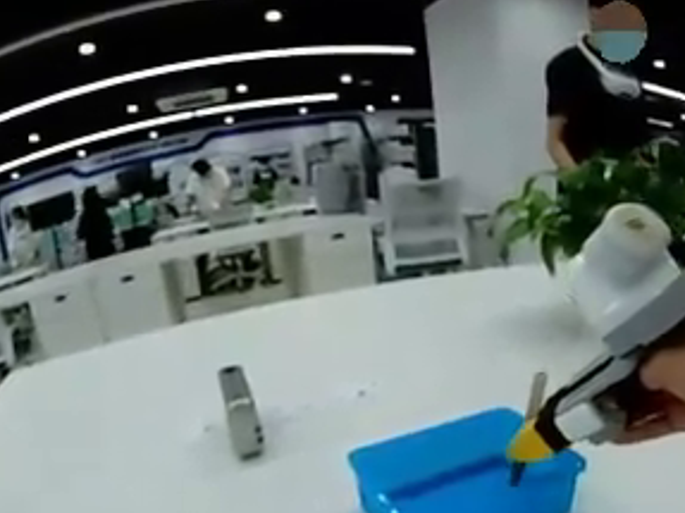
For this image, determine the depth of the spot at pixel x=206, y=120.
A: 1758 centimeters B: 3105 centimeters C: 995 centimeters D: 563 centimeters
D
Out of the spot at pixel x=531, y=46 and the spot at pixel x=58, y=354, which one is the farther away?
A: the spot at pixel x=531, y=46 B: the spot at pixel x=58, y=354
A
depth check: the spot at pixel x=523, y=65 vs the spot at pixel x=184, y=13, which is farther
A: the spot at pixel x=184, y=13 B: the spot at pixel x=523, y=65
A
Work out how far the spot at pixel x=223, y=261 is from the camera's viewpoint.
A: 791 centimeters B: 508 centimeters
B
